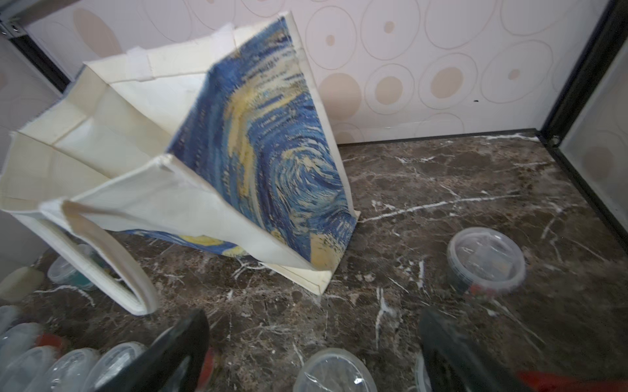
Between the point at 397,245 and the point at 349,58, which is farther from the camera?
the point at 349,58

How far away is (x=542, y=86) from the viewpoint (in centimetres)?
41.2

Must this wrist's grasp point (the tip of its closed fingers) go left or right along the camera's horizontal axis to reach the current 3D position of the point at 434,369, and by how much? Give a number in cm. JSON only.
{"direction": "right", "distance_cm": 4.6}

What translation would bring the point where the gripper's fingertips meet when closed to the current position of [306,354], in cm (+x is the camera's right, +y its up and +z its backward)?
(-0.9, -13.8, -18.2)

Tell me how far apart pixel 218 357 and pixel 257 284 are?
0.326 feet

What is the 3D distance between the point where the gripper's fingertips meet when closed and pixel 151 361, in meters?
0.057

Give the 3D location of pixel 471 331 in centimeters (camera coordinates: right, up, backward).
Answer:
(18.3, -14.8, -25.4)

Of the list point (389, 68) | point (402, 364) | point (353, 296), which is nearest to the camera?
point (402, 364)

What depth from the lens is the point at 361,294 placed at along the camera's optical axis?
0.309 metres

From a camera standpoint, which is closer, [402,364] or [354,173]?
[402,364]

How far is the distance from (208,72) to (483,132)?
55.5 cm

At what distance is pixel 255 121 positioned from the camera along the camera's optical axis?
0.197 m

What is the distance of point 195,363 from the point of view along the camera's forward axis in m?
0.087

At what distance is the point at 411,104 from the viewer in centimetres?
49.1

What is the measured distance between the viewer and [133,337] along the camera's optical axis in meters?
0.348

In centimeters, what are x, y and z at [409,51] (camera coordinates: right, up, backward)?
(18.8, 25.9, -42.6)

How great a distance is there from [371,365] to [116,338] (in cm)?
39.5

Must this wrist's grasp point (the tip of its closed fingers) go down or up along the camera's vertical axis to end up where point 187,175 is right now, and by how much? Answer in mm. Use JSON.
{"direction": "up", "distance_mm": 60}

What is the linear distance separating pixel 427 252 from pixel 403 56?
351 millimetres

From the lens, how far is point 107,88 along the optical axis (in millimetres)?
317

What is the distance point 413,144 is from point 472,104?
13.6cm

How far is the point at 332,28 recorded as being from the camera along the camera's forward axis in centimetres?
42.9

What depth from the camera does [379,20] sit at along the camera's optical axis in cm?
40.3

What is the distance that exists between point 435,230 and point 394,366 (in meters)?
0.189

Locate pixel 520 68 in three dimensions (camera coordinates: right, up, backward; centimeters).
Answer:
(38.3, 21.6, -40.3)

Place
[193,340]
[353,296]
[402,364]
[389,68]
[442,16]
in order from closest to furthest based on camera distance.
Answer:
[193,340] < [402,364] < [353,296] < [442,16] < [389,68]

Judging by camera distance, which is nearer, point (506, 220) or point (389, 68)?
point (506, 220)
